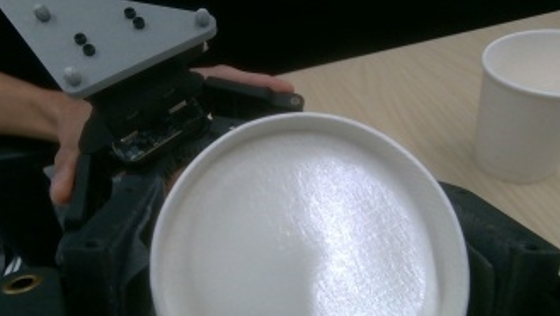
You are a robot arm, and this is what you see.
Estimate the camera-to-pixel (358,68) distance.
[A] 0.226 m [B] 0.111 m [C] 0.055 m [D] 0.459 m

[D] 0.459 m

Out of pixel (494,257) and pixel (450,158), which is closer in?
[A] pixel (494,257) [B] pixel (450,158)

[A] pixel (494,257)

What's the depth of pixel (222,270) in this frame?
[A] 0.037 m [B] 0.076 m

[B] 0.076 m

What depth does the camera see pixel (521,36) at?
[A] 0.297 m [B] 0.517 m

[A] 0.297 m

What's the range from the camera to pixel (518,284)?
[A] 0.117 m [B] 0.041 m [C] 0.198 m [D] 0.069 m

[D] 0.069 m

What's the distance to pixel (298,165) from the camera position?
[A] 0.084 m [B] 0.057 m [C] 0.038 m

[A] 0.084 m

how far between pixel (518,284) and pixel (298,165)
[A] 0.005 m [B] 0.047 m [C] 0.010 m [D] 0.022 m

[B] 0.047 m

